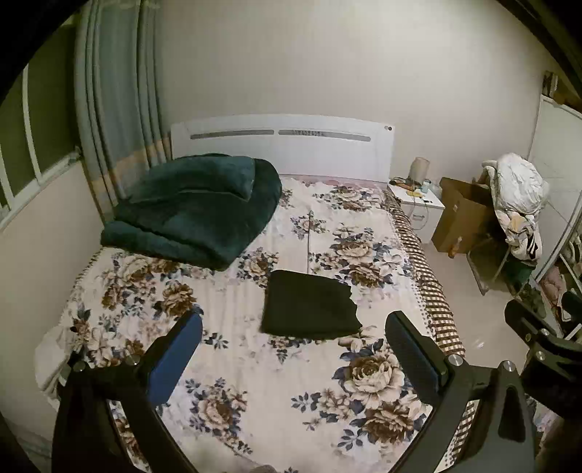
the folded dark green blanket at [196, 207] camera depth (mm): 924
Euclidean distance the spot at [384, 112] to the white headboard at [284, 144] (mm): 803
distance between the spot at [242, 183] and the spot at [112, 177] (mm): 901
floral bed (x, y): [255, 381]
